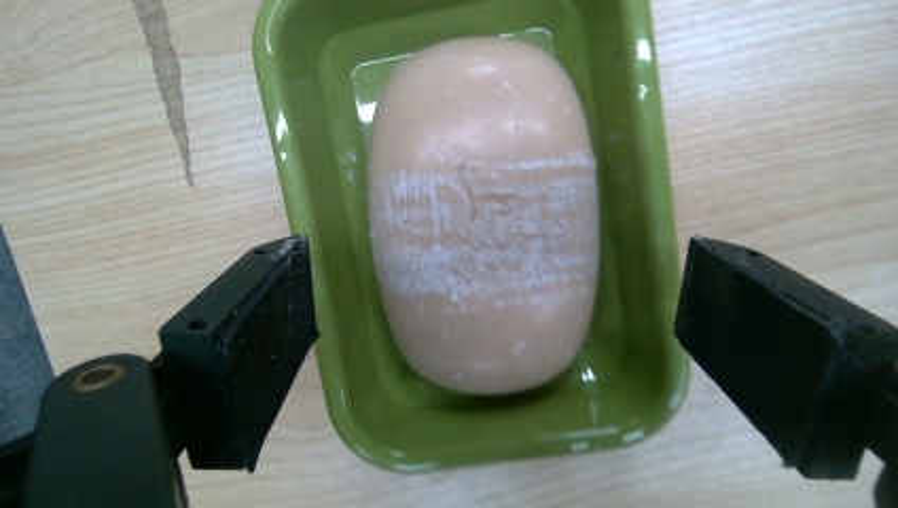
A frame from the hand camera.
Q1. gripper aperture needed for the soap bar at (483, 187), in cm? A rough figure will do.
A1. Maybe 6cm.

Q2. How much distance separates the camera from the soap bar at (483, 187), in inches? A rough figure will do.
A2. The depth is 4in.

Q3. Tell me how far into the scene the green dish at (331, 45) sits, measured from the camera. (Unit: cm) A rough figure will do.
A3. It's 12cm away.

